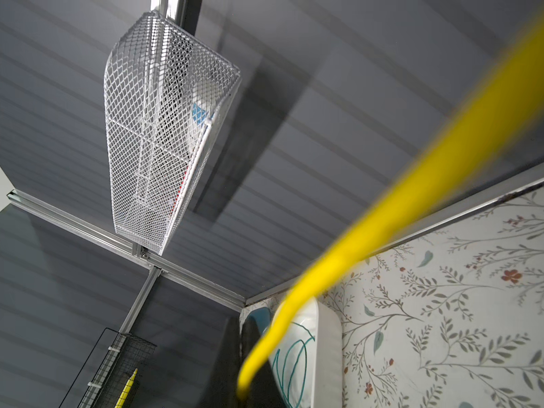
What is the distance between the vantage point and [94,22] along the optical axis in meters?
0.271

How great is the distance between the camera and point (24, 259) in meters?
0.657

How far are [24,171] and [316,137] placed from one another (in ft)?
2.791

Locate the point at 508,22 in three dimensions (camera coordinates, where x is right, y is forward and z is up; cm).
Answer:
(20.8, 23.2, 15.2)

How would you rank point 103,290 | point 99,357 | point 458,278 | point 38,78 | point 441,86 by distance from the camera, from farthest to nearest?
point 103,290, point 99,357, point 38,78, point 458,278, point 441,86

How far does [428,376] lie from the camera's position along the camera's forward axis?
300mm

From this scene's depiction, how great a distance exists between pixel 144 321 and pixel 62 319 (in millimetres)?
245

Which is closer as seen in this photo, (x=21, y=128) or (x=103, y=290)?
(x=21, y=128)

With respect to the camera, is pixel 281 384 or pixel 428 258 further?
pixel 281 384

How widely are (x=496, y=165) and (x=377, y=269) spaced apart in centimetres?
20.9

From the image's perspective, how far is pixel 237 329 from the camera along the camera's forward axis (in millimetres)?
87

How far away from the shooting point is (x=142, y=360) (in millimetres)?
711

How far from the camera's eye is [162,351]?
756 millimetres

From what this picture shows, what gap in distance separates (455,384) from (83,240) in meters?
1.023

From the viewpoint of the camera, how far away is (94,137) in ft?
1.415

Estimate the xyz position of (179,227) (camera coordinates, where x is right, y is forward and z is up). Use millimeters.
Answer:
(-275, 642, -63)

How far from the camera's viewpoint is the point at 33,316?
0.616 metres

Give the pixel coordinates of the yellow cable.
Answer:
(423, 169)
